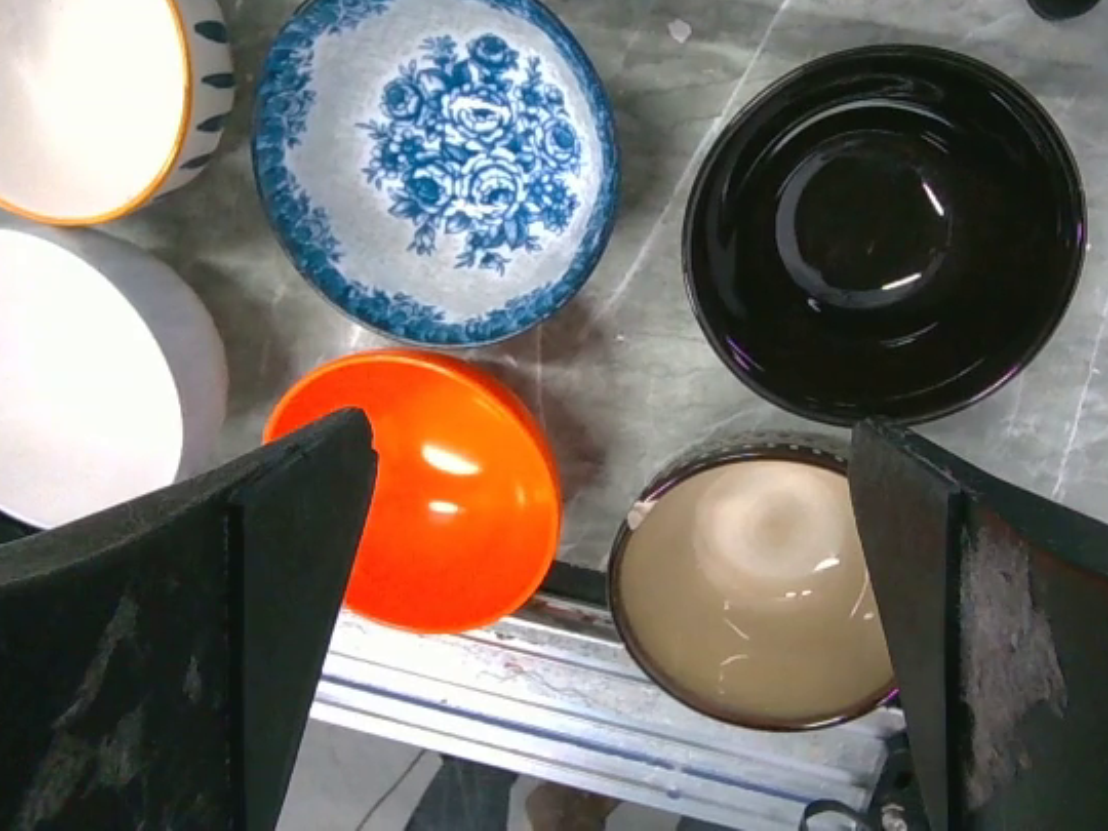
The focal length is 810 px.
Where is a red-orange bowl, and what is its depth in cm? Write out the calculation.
Location: (458, 542)
Edges: (363, 354), (493, 619)
Span in pixels = sqrt((493 - 363)**2 + (619 - 354)**2) = 295 px
Actual span ~ 11.0 cm
Distance = focal length * actual span / span in pixels = 810 * 11.0 / 295 = 30.2 cm
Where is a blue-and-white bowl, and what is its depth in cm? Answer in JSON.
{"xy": [436, 142], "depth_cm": 29.3}
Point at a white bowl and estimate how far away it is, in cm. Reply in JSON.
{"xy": [99, 42], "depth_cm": 30.0}
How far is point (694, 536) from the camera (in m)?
0.32
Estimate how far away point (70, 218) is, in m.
0.28
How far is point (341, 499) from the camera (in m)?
0.13
